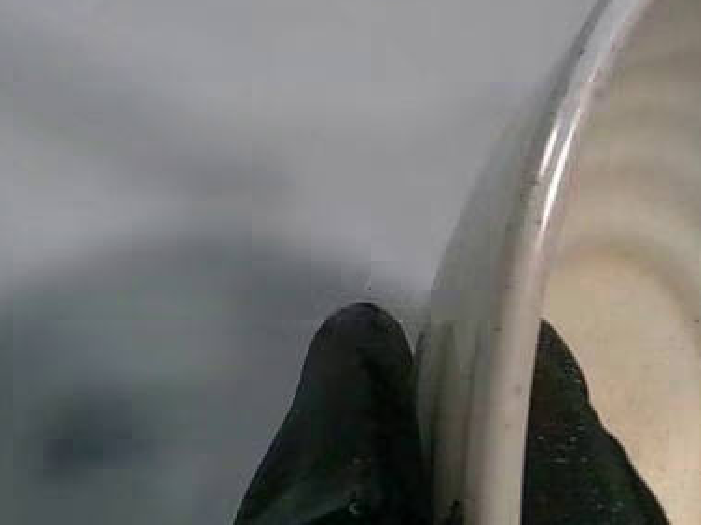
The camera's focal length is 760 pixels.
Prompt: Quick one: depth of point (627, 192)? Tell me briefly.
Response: Somewhere near 129mm.

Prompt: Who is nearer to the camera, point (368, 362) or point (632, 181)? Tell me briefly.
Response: point (368, 362)

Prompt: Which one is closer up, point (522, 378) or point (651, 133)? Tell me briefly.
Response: Point (522, 378), I think.

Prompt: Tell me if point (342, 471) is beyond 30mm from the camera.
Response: yes

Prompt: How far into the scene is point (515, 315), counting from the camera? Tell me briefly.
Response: About 60mm from the camera.

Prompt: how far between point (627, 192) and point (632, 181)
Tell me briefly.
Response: ~2mm

